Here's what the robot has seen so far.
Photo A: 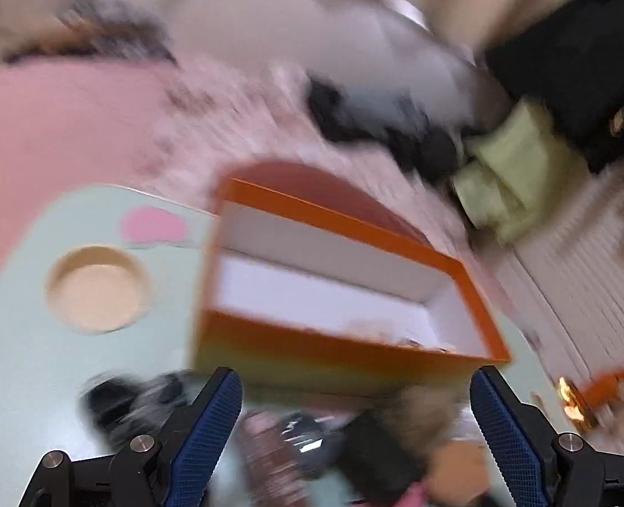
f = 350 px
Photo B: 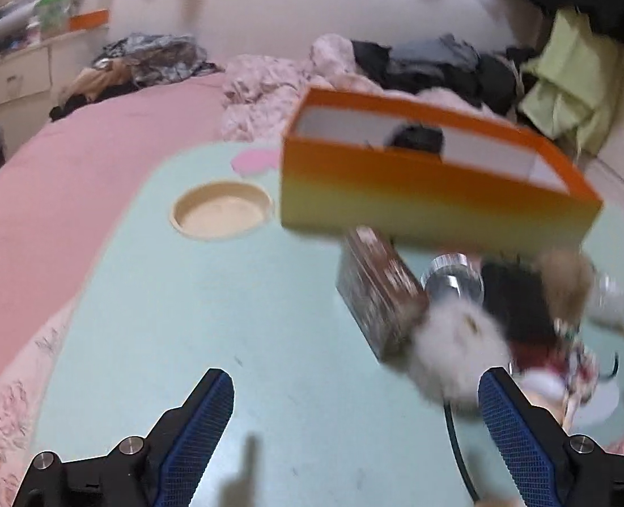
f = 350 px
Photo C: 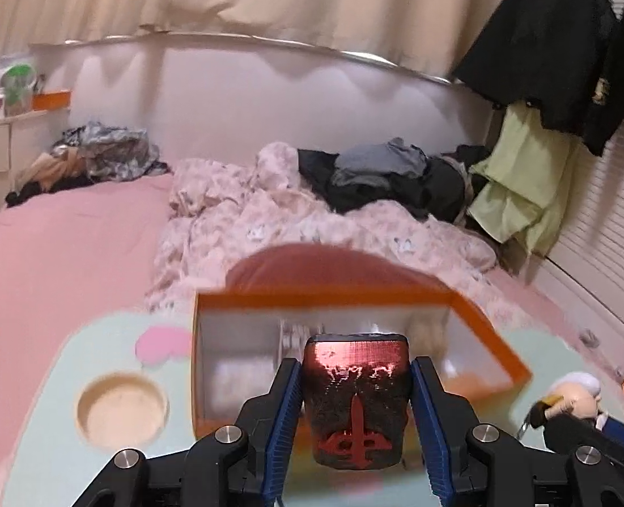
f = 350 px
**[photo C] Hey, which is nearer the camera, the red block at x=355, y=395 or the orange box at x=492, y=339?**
the red block

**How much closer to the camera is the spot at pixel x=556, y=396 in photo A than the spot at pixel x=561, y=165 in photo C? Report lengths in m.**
0.507 meters

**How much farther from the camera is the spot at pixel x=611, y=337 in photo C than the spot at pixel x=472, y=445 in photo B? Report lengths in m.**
0.534 meters

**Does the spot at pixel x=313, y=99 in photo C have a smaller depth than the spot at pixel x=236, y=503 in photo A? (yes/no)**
no

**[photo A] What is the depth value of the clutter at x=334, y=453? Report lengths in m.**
0.173 meters

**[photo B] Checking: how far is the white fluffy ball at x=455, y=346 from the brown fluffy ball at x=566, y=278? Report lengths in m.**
0.084 meters

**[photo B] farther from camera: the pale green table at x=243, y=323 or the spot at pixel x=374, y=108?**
the spot at pixel x=374, y=108

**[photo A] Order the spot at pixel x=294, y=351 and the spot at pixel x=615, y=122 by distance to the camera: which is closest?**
the spot at pixel x=294, y=351

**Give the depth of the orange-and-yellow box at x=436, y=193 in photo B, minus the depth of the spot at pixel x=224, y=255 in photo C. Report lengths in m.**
-0.432 meters

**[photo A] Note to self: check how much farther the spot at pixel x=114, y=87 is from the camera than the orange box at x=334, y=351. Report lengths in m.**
0.599 meters

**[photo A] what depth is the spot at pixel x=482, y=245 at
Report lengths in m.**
1.100 meters

